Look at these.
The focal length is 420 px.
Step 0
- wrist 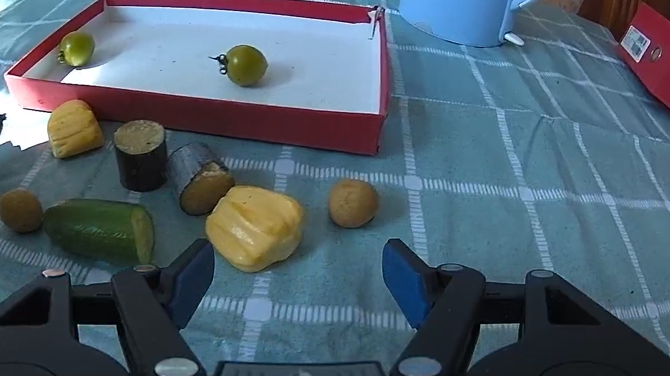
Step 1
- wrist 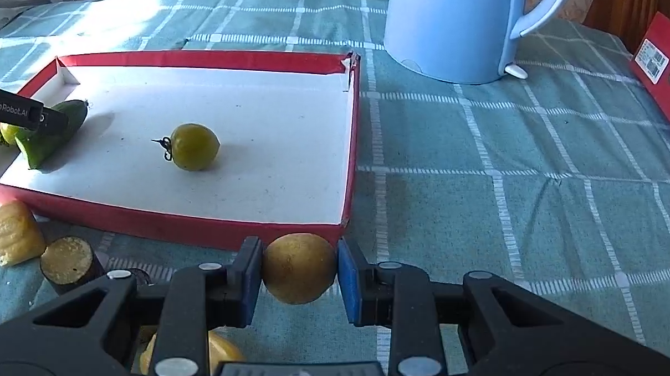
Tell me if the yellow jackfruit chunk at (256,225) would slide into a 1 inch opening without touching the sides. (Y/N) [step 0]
N.

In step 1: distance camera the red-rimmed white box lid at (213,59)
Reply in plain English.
Somewhere near 14.6 inches.

